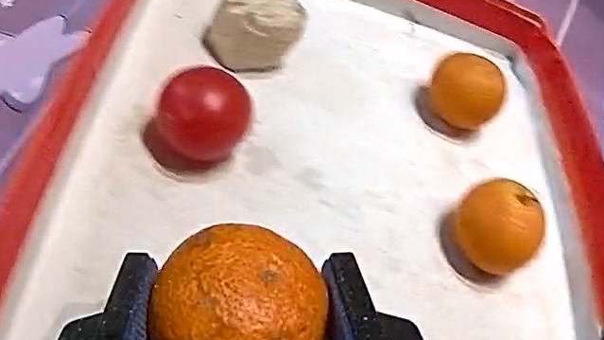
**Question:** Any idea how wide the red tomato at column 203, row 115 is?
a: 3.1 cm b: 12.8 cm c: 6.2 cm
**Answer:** a: 3.1 cm

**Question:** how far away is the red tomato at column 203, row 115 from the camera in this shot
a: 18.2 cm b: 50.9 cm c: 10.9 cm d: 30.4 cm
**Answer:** a: 18.2 cm

